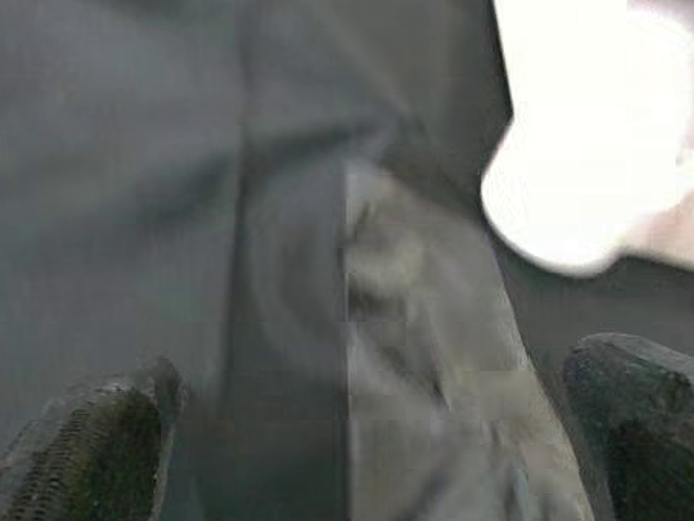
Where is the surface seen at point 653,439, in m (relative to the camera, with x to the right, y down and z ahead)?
(0.038, 0.022, 0.075)

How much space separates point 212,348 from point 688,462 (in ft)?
0.299

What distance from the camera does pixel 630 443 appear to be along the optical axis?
0.079 meters

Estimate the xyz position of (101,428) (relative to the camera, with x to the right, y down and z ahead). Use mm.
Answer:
(-31, 21, 76)

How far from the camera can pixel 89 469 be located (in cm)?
7.0

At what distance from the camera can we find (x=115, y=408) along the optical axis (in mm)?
78

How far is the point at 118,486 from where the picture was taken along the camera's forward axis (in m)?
0.078

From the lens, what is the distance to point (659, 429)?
0.074 meters

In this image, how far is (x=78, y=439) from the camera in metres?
0.073

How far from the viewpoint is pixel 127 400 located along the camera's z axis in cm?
8.1

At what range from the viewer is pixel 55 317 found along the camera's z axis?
11.7cm

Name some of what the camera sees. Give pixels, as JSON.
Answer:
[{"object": "plastic bag", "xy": [440, 437]}]
